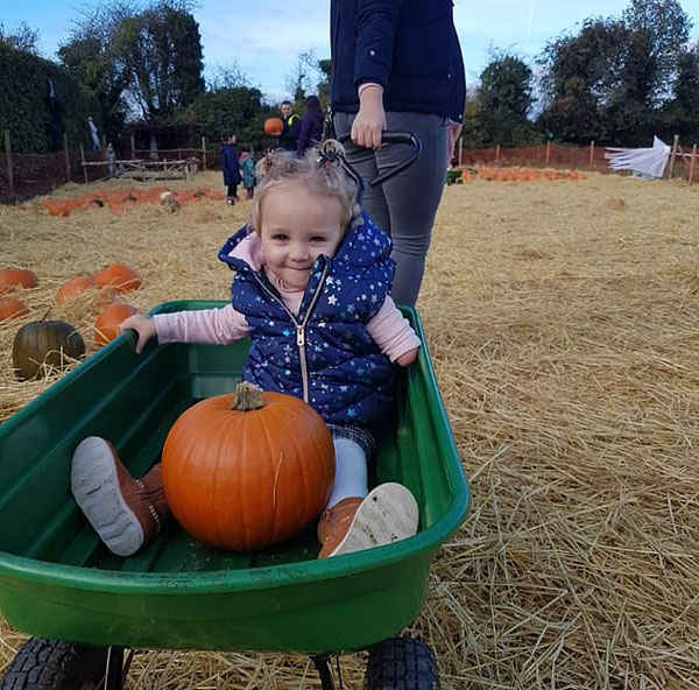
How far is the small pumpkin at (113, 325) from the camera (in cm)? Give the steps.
Edge pixels: (128, 304), (96, 343)
Actual span: about 28.2 cm
Apparent span = sqrt((128 - 96)^2 + (343 - 304)^2) = 50 px
Focal length: about 670 px
Depth = focal length * actual span / apparent span = 670 * 28.2 / 50 = 377.9 cm
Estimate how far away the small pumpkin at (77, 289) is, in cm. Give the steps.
Edge pixels: (55, 296), (93, 281)
Actual span: about 28.7 cm
Apparent span = sqrt((93 - 55)^2 + (296 - 281)^2) = 41 px
Depth = focal length * actual span / apparent span = 670 * 28.7 / 41 = 469.0 cm
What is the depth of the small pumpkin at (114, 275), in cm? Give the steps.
Edge pixels: (94, 273), (141, 284)
Actual span: about 37.6 cm
Apparent span = sqrt((141 - 94)^2 + (284 - 273)^2) = 48 px
Depth = focal length * actual span / apparent span = 670 * 37.6 / 48 = 524.8 cm
